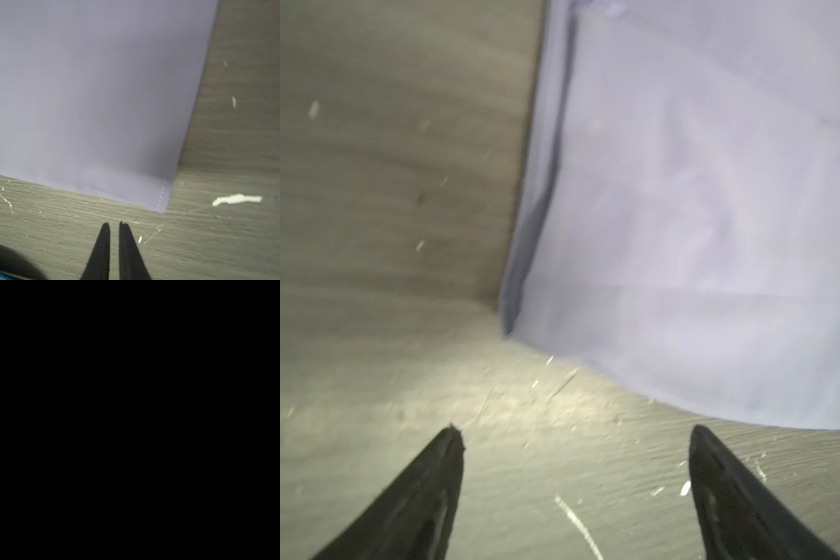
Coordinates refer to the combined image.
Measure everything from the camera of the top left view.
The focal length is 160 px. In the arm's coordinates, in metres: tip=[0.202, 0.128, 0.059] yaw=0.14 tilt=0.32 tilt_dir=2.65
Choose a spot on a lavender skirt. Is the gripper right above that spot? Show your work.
Lavender skirt: at (59, 97)
Spot straight below the gripper: (129, 186)
Offset right in the picture ≈ -0.058 m
Offset up in the picture ≈ 0.072 m
Picture right, in the arm's axes = (cos(yaw), sin(yaw)) = (cos(0.14), sin(0.14)) = (0.990, 0.140)
Picture up, in the arm's axes = (-sin(yaw), cos(yaw)) = (-0.140, 0.990)
Move = offset right · picture right + offset up · picture up = -0.058 · (0.990, 0.140) + 0.072 · (-0.140, 0.990) = (-0.068, 0.063) m
Goal = tip + move = (0.202, 0.128) + (-0.068, 0.063) = (0.134, 0.191) m
Distance to move = √((-0.068)² + 0.063²) = 0.093 m
Lined up (within 0.02 m)? 0.093 ≥ 0.02, so no
